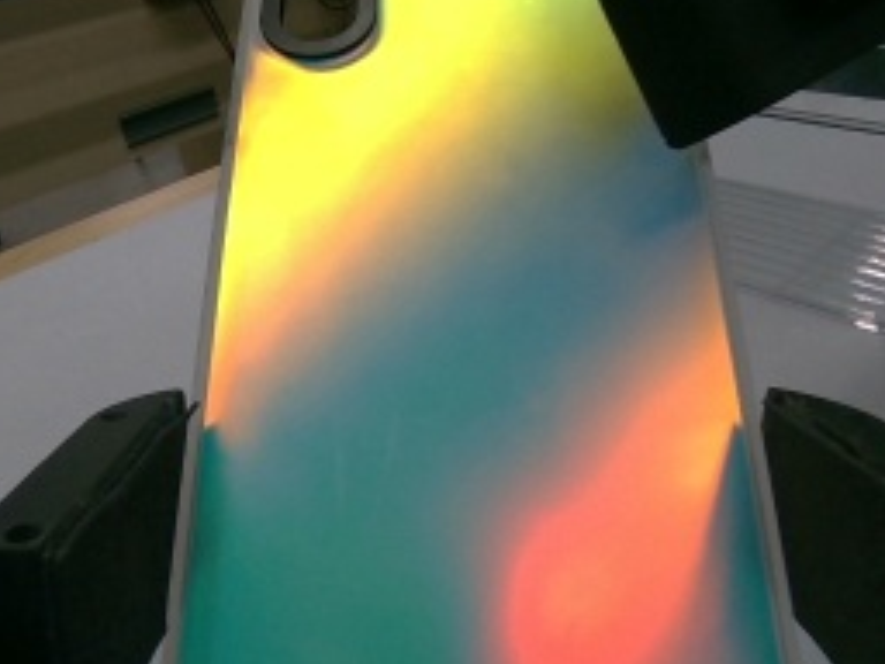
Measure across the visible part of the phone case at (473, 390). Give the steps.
Physical size ≈ 6.4 cm
Opposite edges: (205, 390), (738, 390)
Size in pixels = 738 - 205 = 533 px
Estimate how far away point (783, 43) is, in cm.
9.5
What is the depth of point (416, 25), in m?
0.117
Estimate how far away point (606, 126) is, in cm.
10.3
